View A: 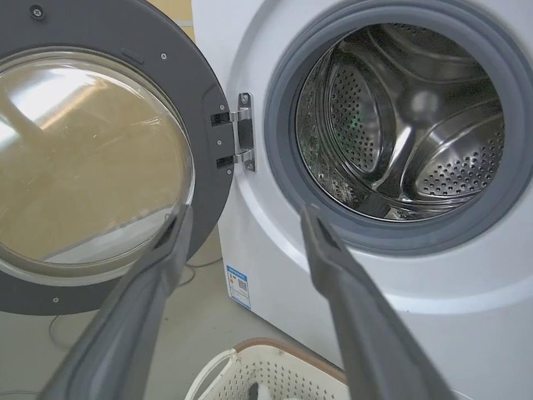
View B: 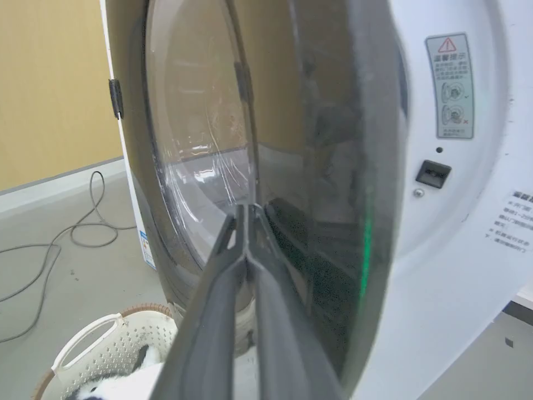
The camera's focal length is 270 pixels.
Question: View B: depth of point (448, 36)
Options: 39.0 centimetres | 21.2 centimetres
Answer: 21.2 centimetres

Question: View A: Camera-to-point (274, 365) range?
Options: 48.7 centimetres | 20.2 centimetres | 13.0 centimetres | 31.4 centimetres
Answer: 48.7 centimetres

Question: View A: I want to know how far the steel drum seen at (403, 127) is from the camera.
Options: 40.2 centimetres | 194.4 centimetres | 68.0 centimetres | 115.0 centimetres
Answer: 68.0 centimetres

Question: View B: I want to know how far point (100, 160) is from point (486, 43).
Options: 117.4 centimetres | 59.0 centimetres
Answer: 117.4 centimetres

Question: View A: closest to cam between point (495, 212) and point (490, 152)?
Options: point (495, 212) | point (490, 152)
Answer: point (495, 212)

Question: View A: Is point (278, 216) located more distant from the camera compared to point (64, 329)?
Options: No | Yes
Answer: No

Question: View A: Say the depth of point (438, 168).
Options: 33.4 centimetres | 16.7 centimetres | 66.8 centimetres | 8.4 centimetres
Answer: 66.8 centimetres

